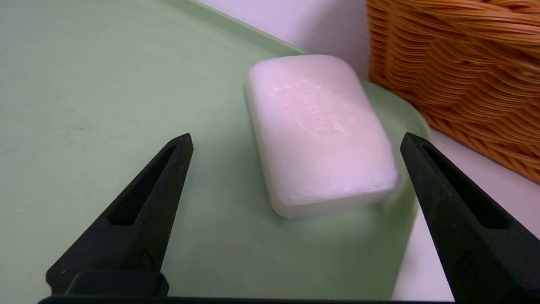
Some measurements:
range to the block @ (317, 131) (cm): 12.6
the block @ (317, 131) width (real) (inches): 2.4
